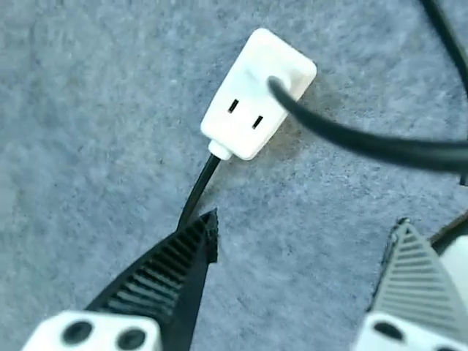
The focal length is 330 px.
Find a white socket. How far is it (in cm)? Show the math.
Pixel: (256, 96)
Edge pixels: (213, 154), (290, 46)
Apparent size = √((290 - 213)² + (154 - 46)²) = 133 px
Real size ≈ 6.0 cm
Depth = focal length · real size / apparent size = 330 · 6.0 / 133 = 14.9 cm
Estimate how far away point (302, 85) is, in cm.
14.5
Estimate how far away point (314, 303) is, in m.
0.20
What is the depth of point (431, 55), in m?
0.14
